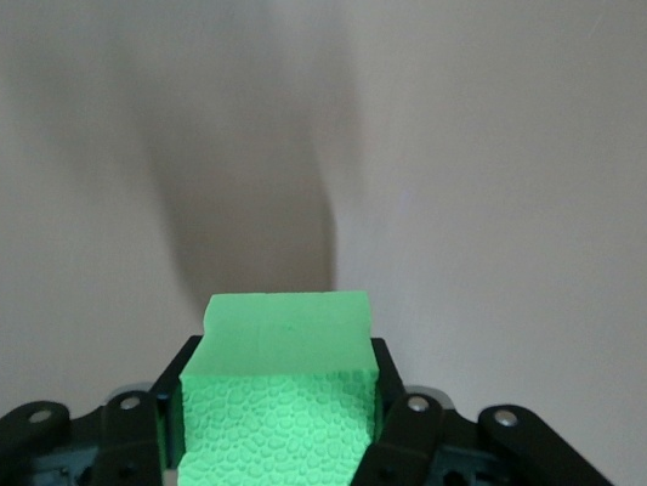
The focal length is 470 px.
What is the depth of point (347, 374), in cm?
12.9
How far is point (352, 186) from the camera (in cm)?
21.3
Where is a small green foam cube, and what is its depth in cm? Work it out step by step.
Position in the image: (281, 373)
Opposite edges: (182, 388), (375, 388)
Size in pixels = 375 - 182 = 193 px
Actual size ~ 5.2 cm
Depth = focal length * actual size / size in pixels = 470 * 5.2 / 193 = 12.7 cm
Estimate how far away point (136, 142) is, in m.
0.201
